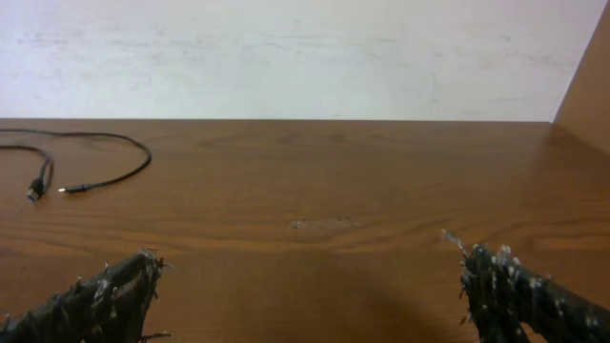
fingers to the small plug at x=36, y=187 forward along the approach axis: 27.0 cm
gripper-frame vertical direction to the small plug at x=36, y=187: down
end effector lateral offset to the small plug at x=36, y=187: 33.9 cm to the left
